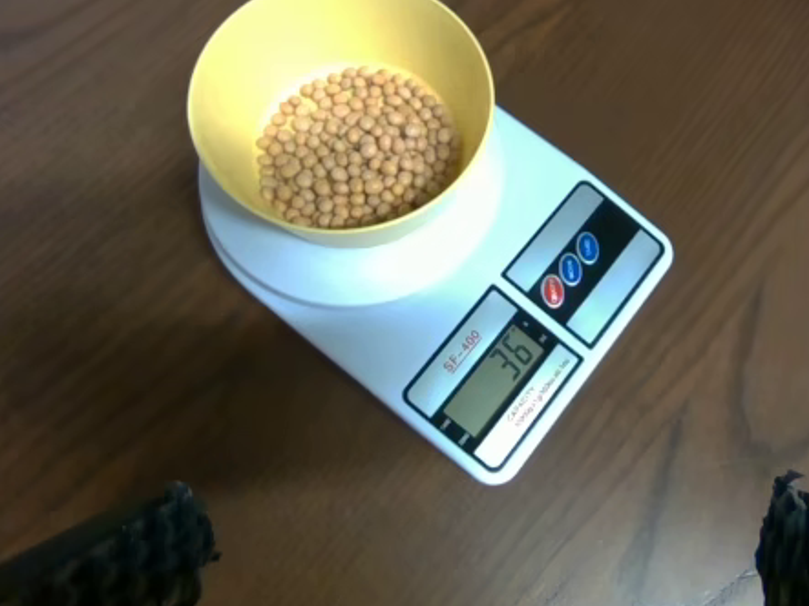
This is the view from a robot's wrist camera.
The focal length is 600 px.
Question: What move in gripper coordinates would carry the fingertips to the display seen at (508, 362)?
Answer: 0.9 centimetres to the right; 6.7 centimetres down; 16.5 centimetres forward

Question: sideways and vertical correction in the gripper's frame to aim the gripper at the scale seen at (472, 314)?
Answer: 0.8 centimetres to the left; 4.9 centimetres down

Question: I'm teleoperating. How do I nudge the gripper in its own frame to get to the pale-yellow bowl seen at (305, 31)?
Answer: 8.2 centimetres to the left; 7.0 centimetres up; 22.0 centimetres forward

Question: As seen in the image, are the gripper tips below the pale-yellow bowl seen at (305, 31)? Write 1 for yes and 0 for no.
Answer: 1

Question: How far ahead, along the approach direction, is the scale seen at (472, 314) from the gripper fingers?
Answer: About 17.6 centimetres

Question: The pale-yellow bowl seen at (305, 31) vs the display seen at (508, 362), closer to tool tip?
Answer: The display

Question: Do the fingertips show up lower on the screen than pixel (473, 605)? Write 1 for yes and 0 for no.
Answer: 0

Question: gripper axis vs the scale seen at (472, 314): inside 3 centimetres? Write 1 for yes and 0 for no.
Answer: 0

